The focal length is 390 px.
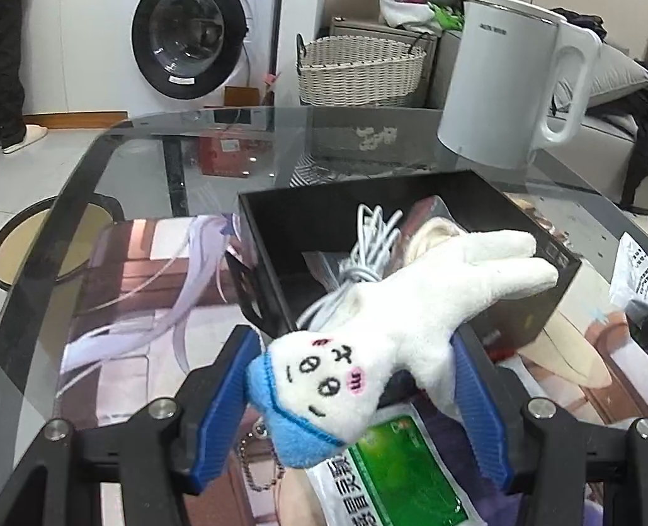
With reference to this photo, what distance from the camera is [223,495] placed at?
158 mm

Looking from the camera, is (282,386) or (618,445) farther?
(282,386)

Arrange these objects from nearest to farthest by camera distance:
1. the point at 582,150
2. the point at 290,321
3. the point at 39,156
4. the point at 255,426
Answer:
the point at 290,321, the point at 255,426, the point at 582,150, the point at 39,156

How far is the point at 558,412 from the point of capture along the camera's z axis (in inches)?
2.79

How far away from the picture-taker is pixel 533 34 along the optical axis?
0.347 metres

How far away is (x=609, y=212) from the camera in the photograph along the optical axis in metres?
0.414

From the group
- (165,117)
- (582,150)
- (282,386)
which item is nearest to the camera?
(282,386)

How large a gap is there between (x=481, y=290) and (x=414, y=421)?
0.354ft

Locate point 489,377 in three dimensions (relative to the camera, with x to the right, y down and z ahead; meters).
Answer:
(0.041, 0.030, 0.089)

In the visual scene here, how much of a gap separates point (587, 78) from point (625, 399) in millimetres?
373

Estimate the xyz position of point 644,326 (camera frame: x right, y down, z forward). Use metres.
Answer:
(0.139, 0.032, 0.125)

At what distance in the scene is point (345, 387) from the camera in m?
0.100

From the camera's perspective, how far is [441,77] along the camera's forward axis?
134.4 cm

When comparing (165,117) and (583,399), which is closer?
(583,399)

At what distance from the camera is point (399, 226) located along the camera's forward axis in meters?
0.260

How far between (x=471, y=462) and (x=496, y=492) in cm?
2.3

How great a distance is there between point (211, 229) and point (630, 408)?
13.84 inches

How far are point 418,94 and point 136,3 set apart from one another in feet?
3.729

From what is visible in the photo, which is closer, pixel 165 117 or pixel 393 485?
pixel 393 485

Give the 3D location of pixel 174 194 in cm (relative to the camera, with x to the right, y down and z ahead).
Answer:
(-14.6, -6.4, 35.3)

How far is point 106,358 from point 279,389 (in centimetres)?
16.6

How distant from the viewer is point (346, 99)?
1107 millimetres

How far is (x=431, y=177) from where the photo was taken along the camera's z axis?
0.262m
